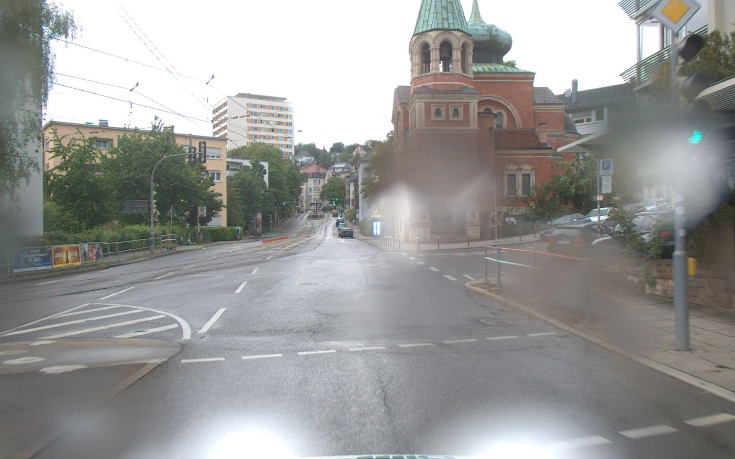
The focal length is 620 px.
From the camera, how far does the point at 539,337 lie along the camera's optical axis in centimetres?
866

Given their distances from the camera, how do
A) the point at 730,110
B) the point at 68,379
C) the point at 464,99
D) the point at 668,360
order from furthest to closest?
the point at 464,99
the point at 730,110
the point at 668,360
the point at 68,379

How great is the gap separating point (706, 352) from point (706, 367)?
0.74m

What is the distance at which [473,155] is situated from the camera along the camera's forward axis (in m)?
45.3

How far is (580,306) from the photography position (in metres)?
11.0

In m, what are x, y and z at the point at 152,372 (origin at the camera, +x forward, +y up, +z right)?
(6.44, -1.46, -2.31)

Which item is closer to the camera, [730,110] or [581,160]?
[730,110]

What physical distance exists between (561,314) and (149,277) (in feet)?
45.5

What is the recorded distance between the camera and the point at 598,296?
40.0 feet

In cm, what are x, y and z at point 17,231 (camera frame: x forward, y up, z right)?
(3196, -26, -1840)

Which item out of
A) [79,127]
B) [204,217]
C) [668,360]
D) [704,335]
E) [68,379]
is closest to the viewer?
[68,379]

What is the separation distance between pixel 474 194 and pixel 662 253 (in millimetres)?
33025

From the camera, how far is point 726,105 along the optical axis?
38.9ft

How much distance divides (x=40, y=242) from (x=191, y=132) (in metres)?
40.6

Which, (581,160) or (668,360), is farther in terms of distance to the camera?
(581,160)

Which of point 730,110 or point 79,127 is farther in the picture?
point 79,127

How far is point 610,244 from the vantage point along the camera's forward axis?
45.1 feet

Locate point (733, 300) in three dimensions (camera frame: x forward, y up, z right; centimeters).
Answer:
(998, -116, 581)

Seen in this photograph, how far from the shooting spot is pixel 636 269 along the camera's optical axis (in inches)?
512

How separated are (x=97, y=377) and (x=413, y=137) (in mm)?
42696

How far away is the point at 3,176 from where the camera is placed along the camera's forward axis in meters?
25.5

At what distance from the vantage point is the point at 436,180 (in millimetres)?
49381

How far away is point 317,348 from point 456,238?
3756cm
